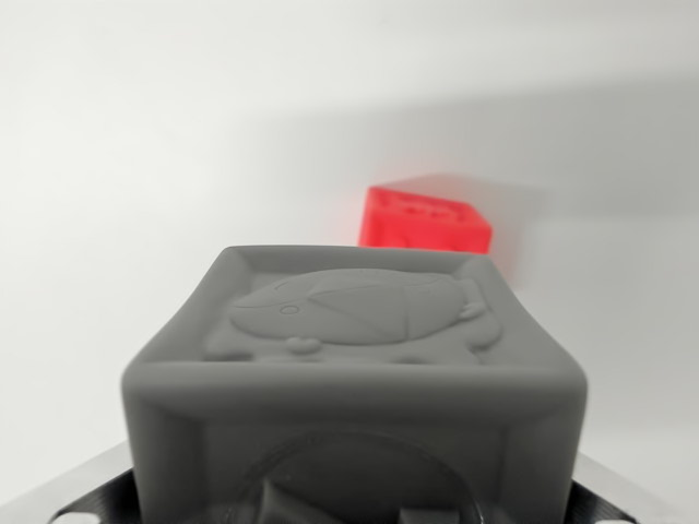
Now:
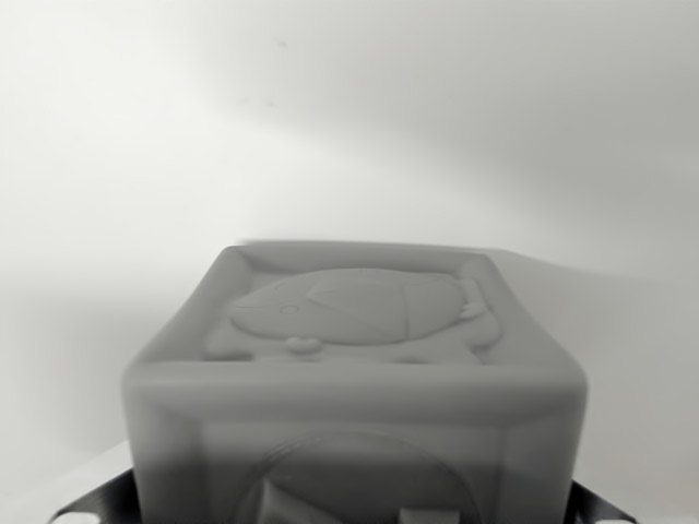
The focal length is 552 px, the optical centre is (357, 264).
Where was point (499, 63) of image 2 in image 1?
out of view
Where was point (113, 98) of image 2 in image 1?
[51, 60]
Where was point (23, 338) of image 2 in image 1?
[63, 180]
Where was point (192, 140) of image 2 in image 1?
[86, 62]
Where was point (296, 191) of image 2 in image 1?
[134, 64]
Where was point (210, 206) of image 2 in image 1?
[105, 87]
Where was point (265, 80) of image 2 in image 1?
[100, 24]
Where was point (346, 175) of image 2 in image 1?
[149, 48]
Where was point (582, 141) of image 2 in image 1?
out of view
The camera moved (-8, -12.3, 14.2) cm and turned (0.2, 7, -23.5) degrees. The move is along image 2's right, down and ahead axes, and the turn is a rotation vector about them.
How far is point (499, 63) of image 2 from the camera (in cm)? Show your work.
Same point in image 1: out of view, so can't triangulate
Depth ≈ 10.8 cm
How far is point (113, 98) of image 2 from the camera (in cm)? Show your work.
Same point in image 1: (51, 60)
Lens distortion: small
Without the rotation = (51, 60) rotated by (-0.2, -7, 23.5) degrees = (76, -78)
Parallax in y = -78 - 98 = -176 px
Pixels from centre = -78 - 264 = -342 px
Depth = (focal length * move down - pixels from centre * move ahead) / parallax = (552 * (-12.3) - (-342) * 14.2) / (-176) = (-6789.6 - (-4856.4)) / (-176) = -1933.2 / (-176) = 11.0 cm
